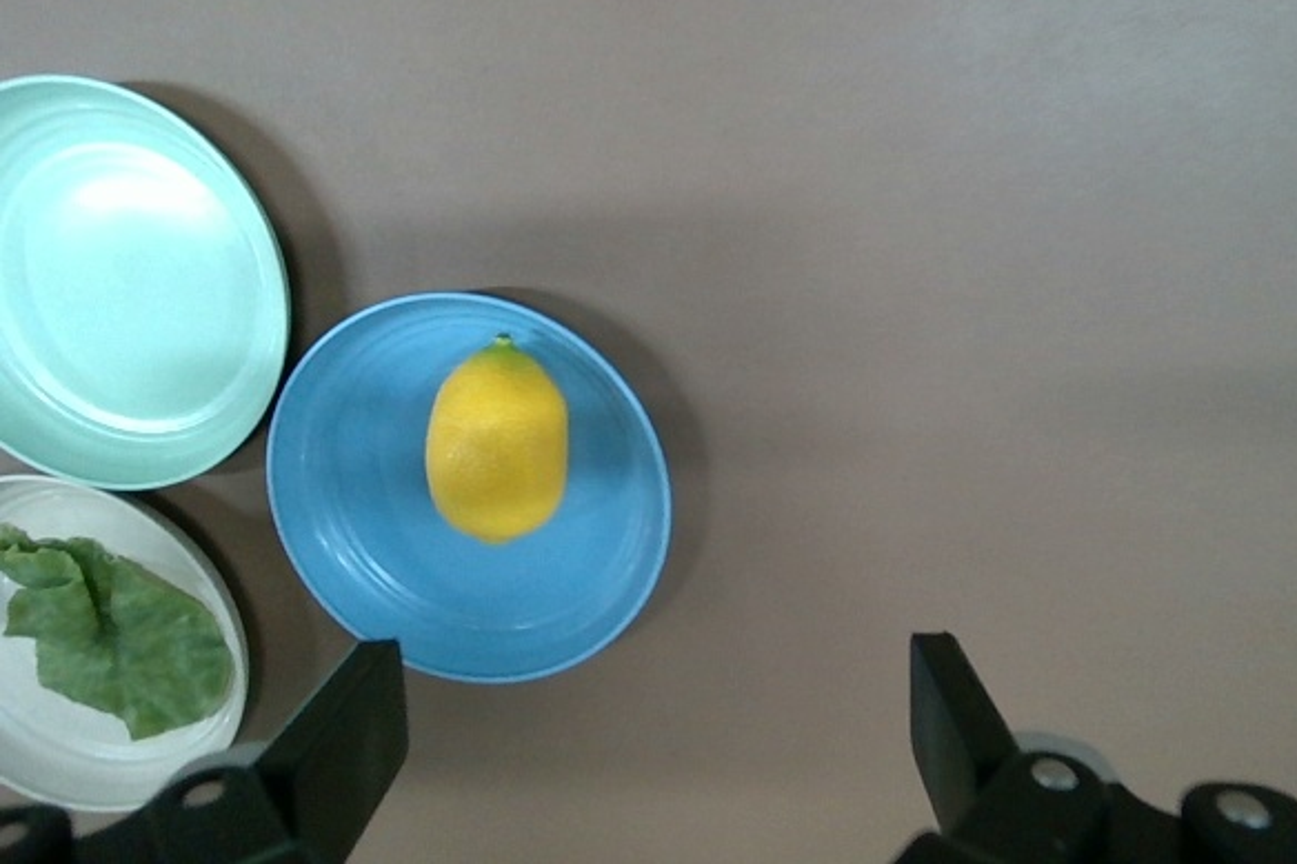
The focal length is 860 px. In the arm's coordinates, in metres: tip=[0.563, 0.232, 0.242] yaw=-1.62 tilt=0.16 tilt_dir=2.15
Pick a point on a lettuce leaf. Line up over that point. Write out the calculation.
Lettuce leaf: at (129, 647)
Going straight down, the gripper lands at: (755, 353)
Error right in the image ≈ -0.338 m
Error up in the image ≈ -0.164 m
Image right, in the arm's axes = (cos(yaw), sin(yaw)) = (cos(-1.62), sin(-1.62)) = (-0.049, -0.999)
Image up, in the arm's axes = (-sin(yaw), cos(yaw)) = (0.999, -0.049)
Move = error right × image right + error up × image up = -0.338 × (-0.049, -0.999) + (-0.164) × (0.999, -0.049) = (-0.147, 0.346) m
Target = tip + move = (0.563, 0.232) + (-0.147, 0.346) = (0.416, 0.578) m
Length of the move = √((-0.147)² + 0.346²) = 0.376 m
Already lined up (within 0.02 m)? 0.376 ≥ 0.02, so no
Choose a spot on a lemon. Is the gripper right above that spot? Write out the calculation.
Lemon: at (496, 440)
Going straight down, the gripper lands at: (755, 353)
Error right in the image ≈ -0.103 m
Error up in the image ≈ -0.023 m
Image right, in the arm's axes = (cos(yaw), sin(yaw)) = (cos(-1.62), sin(-1.62)) = (-0.049, -0.999)
Image up, in the arm's axes = (-sin(yaw), cos(yaw)) = (0.999, -0.049)
Move = error right × image right + error up × image up = -0.103 × (-0.049, -0.999) + (-0.023) × (0.999, -0.049) = (-0.018, 0.104) m
Target = tip + move = (0.563, 0.232) + (-0.018, 0.104) = (0.545, 0.336) m
Length of the move = √((-0.018)² + 0.104²) = 0.106 m
Lined up (within 0.02 m)? 0.106 ≥ 0.02, so no
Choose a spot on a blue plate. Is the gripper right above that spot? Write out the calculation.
Blue plate: at (520, 609)
Going straight down, the gripper lands at: (755, 353)
Error right in the image ≈ -0.118 m
Error up in the image ≈ -0.130 m
Image right, in the arm's axes = (cos(yaw), sin(yaw)) = (cos(-1.62), sin(-1.62)) = (-0.049, -0.999)
Image up, in the arm's axes = (-sin(yaw), cos(yaw)) = (0.999, -0.049)
Move = error right × image right + error up × image up = -0.118 × (-0.049, -0.999) + (-0.130) × (0.999, -0.049) = (-0.124, 0.124) m
Target = tip + move = (0.563, 0.232) + (-0.124, 0.124) = (0.439, 0.356) m
Length of the move = √((-0.124)² + 0.124²) = 0.175 m
Lined up (within 0.02 m)? 0.175 ≥ 0.02, so no
